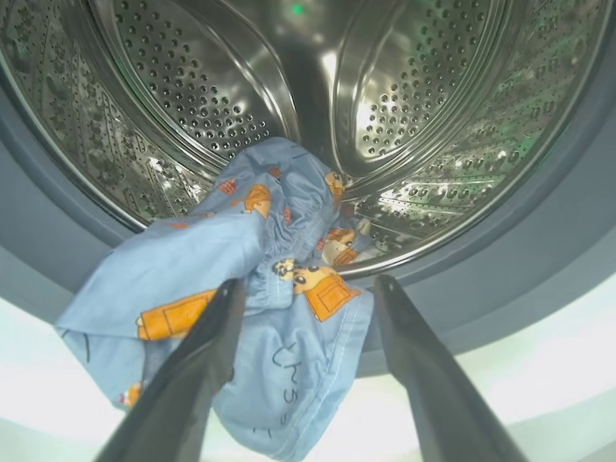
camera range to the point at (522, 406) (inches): 8.1
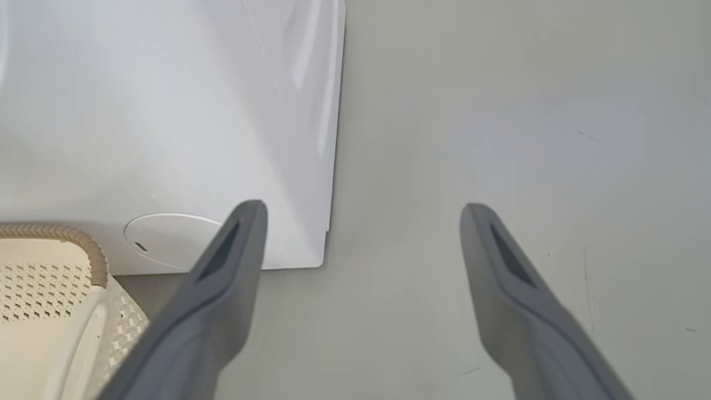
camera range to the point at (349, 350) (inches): 16.8
